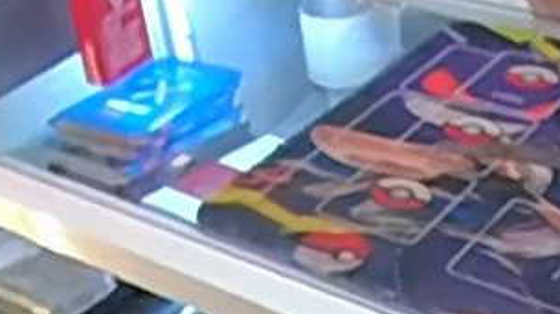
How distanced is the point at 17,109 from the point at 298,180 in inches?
16.99

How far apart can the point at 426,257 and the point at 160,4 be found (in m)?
0.57

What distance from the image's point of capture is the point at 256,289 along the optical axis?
25.01 inches

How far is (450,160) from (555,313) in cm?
15.1

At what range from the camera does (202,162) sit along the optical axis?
1.11 m

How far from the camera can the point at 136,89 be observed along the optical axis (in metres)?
1.12

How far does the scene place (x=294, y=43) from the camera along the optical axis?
1.16m

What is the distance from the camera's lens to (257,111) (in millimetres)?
1231

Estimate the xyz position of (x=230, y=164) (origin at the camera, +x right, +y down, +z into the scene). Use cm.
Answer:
(-4.7, 0.7, 113.1)

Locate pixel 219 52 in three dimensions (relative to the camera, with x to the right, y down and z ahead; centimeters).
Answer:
(-6.0, -10.4, 116.2)

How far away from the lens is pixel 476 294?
1.974ft

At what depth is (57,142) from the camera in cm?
104.9

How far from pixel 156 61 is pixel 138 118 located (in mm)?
121

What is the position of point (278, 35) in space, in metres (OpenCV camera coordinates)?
(-0.002, -0.120, 1.152)

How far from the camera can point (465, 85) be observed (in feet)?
2.55

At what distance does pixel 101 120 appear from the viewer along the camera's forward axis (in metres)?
1.05

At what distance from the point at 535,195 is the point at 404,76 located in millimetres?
167
